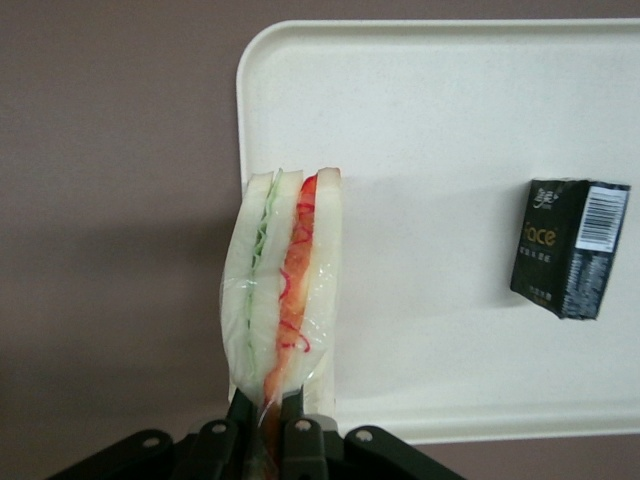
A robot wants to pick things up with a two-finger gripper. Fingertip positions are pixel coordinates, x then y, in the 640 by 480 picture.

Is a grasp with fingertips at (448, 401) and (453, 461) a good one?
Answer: Yes

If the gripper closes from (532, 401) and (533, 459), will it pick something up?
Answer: Yes

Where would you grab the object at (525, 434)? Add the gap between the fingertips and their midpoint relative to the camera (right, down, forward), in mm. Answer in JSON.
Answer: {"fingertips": [[466, 404], [475, 456]], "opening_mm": 42, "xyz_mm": [104, 131, 272]}

